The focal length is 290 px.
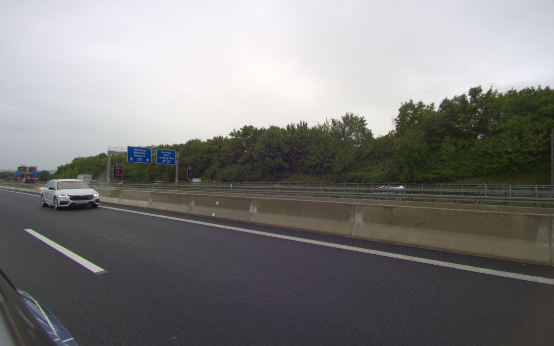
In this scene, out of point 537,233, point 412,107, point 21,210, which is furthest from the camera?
point 412,107

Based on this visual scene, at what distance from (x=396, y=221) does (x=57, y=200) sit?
51.7 feet

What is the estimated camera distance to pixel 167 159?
7143 cm

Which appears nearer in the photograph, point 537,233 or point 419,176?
point 537,233

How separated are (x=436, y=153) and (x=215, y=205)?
127 feet

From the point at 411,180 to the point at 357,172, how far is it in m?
8.35

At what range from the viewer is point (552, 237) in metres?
4.77

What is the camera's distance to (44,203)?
49.5ft

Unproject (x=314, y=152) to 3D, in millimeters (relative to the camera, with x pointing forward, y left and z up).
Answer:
(51745, -7434, 3461)

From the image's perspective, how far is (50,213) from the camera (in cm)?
1259

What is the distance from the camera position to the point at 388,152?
45.7 metres

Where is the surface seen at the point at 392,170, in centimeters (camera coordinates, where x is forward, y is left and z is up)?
(4267, -1780, 20)

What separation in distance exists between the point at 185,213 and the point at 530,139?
128 feet

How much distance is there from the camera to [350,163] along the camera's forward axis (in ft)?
156

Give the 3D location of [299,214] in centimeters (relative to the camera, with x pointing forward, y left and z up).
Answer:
(814, -75, -117)

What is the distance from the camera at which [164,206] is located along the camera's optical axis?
42.2ft

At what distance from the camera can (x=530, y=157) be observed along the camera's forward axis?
3268cm

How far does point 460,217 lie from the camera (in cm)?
562

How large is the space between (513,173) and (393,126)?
17007 mm

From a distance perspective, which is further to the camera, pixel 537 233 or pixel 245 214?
pixel 245 214

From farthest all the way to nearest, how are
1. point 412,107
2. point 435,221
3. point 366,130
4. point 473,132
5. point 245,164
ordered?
point 245,164 → point 366,130 → point 412,107 → point 473,132 → point 435,221

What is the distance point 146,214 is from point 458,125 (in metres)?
41.6

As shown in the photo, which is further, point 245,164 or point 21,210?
point 245,164
